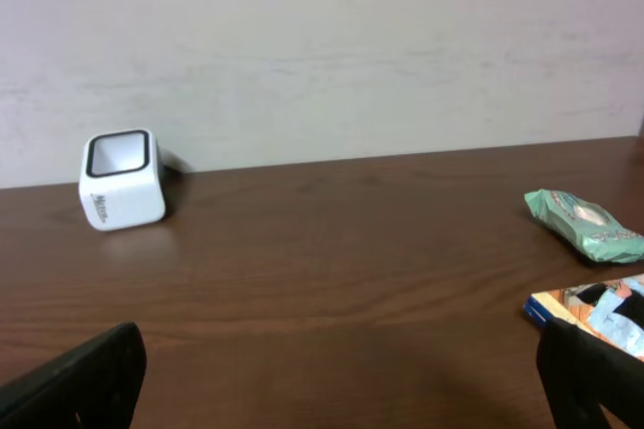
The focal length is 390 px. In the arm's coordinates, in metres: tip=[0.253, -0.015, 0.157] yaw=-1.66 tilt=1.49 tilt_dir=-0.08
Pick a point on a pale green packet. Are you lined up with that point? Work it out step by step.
Pale green packet: pixel (574, 217)
Where the gripper would land if lowered straight down: below the image
Error right in the image ≈ 0.231 m
Error up in the image ≈ 0.277 m
Image right, in the arm's axes = (cos(yaw), sin(yaw)) = (cos(-1.66), sin(-1.66)) = (-0.089, -0.996)
Image up, in the arm's axes = (-sin(yaw), cos(yaw)) = (0.996, -0.089)
Move = error right × image right + error up × image up = 0.231 × (-0.089, -0.996) + 0.277 × (0.996, -0.089) = (0.255, -0.255) m
New position = tip + move = (0.253, -0.015) + (0.255, -0.255) = (0.508, -0.270) m
Length of the move = √(0.255² + (-0.255)²) = 0.361 m
Lined up (within 0.02 m)? 0.361 ≥ 0.02, so no
